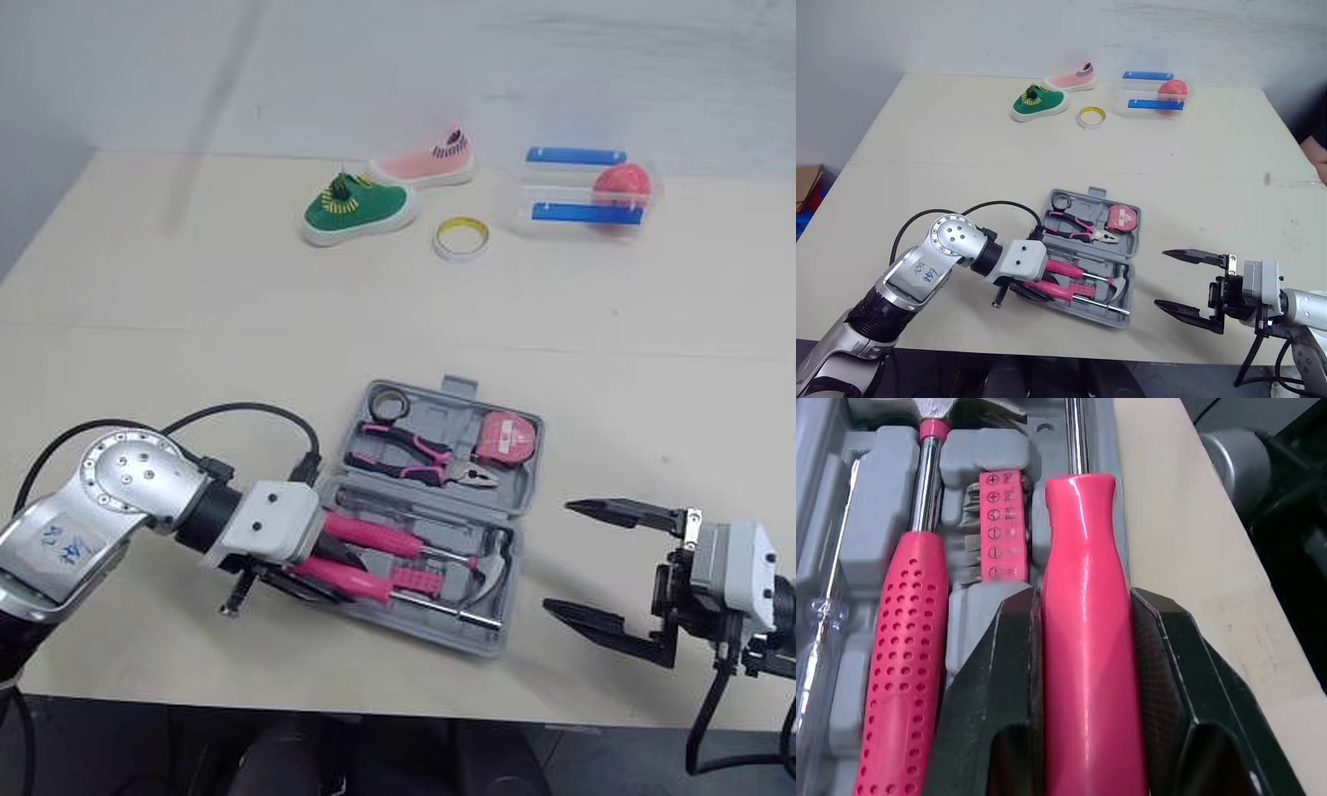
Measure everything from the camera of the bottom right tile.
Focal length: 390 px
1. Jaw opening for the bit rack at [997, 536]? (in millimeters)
16 mm.
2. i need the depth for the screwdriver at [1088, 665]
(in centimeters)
7.7 cm.
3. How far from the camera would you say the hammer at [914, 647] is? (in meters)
0.112 m.
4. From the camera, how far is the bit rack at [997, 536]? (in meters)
0.131 m.
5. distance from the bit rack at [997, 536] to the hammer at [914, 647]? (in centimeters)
4.5 cm.
